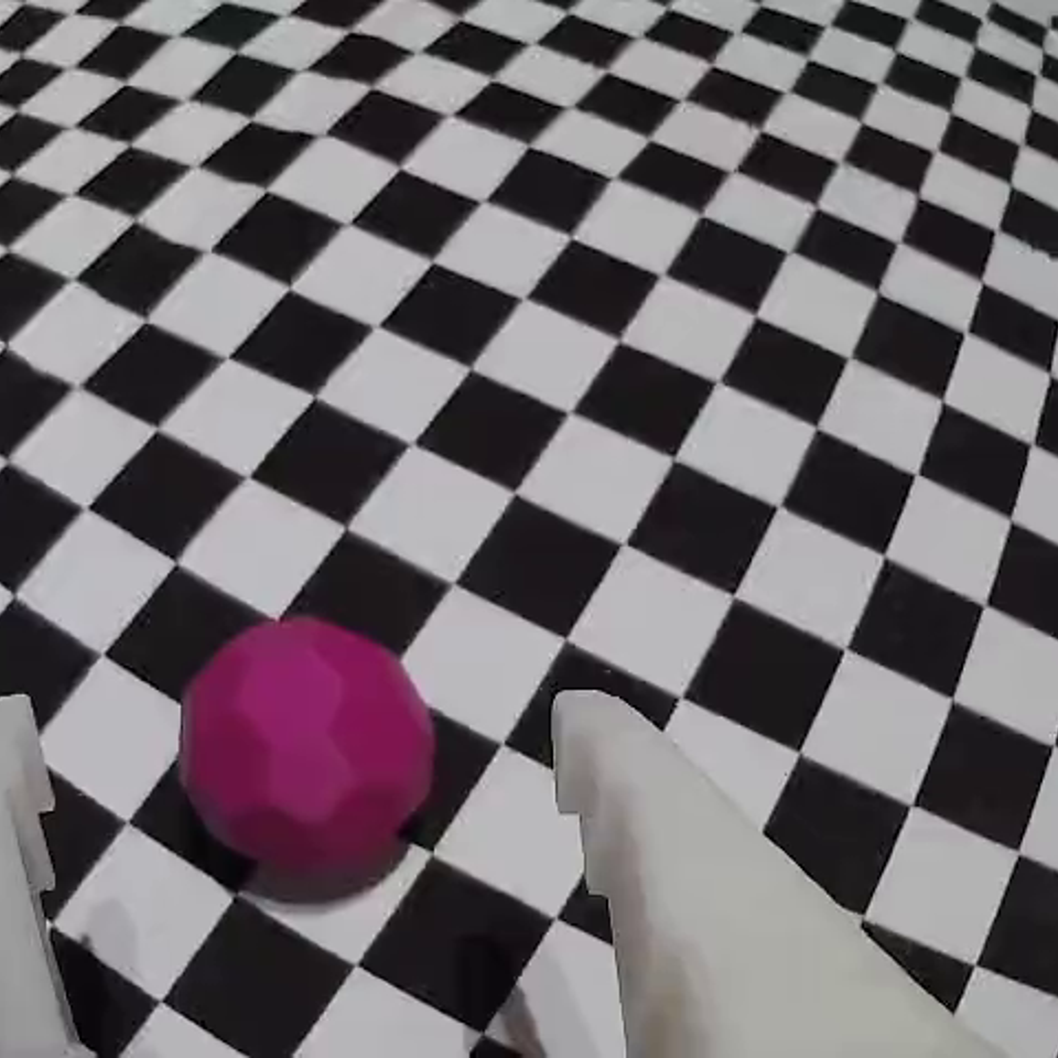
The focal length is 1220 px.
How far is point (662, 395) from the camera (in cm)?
21.3
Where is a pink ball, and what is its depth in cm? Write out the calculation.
Pixel: (311, 743)
Opposite edges: (193, 679), (414, 813)
Apparent span = √((414 - 193)² + (813 - 679)²) = 258 px
True span ≈ 3.3 cm
Depth = focal length × true span / apparent span = 1220 × 3.3 / 258 = 15.6 cm
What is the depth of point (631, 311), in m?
0.224
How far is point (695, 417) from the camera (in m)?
0.210
